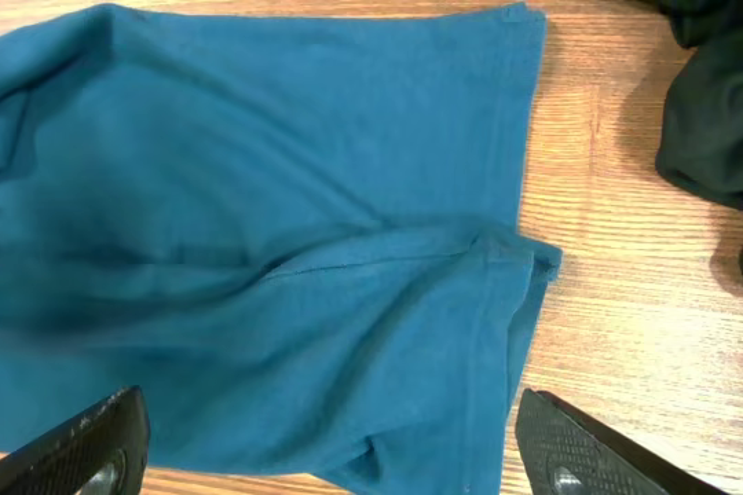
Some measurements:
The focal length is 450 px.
Distance from the end of the fingers to the blue fabric seen at [213, 190], please.

234 millimeters.

Which direction along each gripper axis, and how far, to get the fingertips on the black garment seen at [721, 160]?

Right: 196 millimeters, then up: 17 millimeters, then forward: 157 millimeters.

